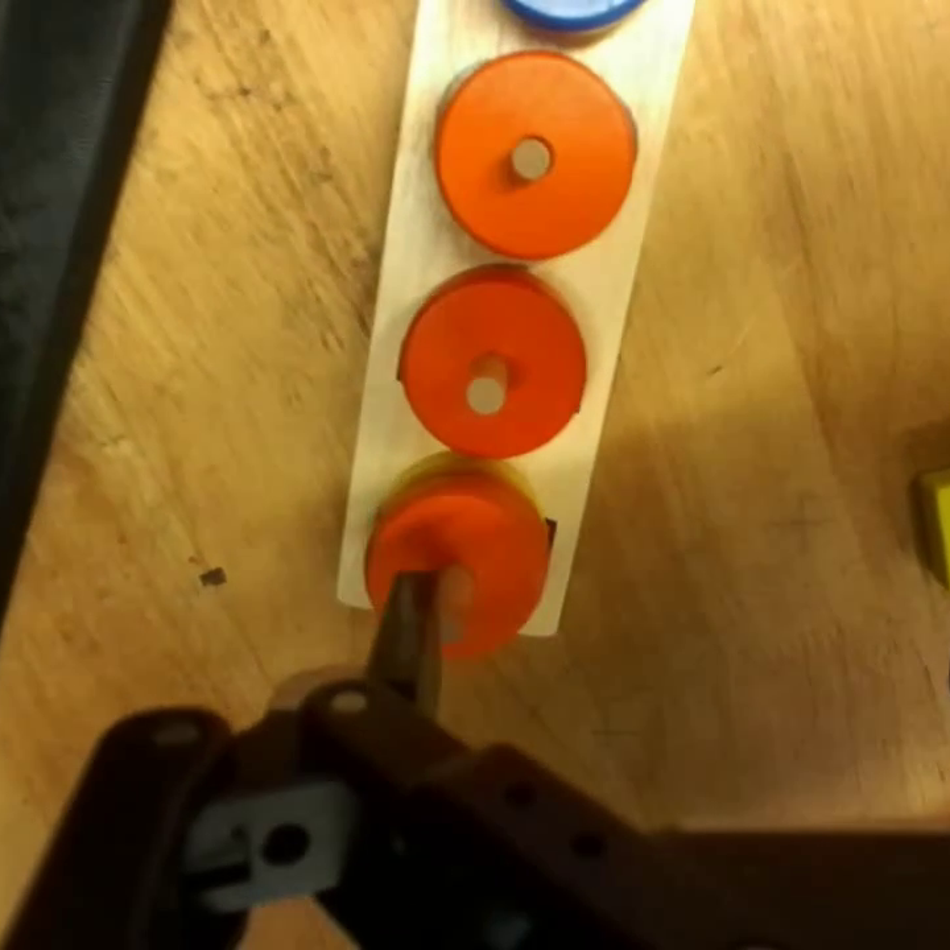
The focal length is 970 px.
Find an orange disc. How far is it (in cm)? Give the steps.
Pixel: (536, 140)
Endpoints: (460, 81), (605, 226)
Size in pixels = √((605 − 460)² + (226 − 81)²) = 205 px
Physical size ≈ 3.6 cm
Distance = focal length × physical size / size in pixels = 970 × 3.6 / 205 = 17.0 cm
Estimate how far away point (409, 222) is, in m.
0.20
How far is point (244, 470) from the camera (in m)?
0.23
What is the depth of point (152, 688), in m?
0.24
